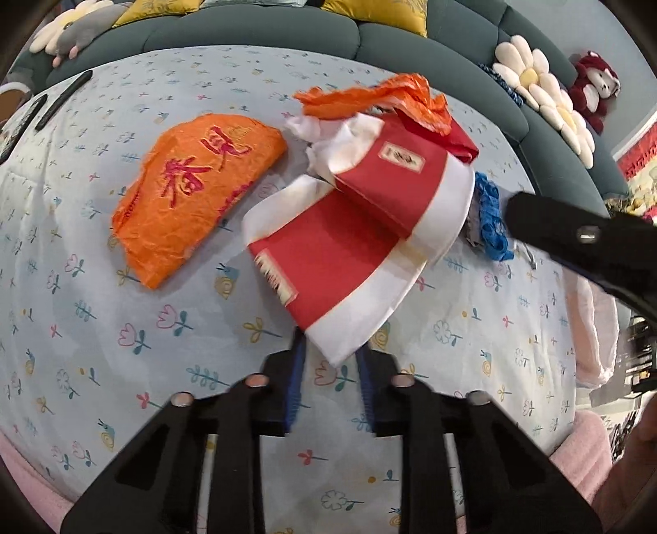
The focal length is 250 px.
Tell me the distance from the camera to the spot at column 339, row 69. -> 27.7 centimetres
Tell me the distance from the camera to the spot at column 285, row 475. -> 10.5 centimetres
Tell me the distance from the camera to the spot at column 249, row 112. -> 20.1 centimetres
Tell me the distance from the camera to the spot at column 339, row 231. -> 12.7 centimetres
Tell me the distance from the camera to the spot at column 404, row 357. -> 14.8 centimetres
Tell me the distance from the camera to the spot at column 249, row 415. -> 6.2 centimetres
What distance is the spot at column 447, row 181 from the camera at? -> 11.8 centimetres
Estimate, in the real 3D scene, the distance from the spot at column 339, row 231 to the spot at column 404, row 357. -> 8.8 centimetres
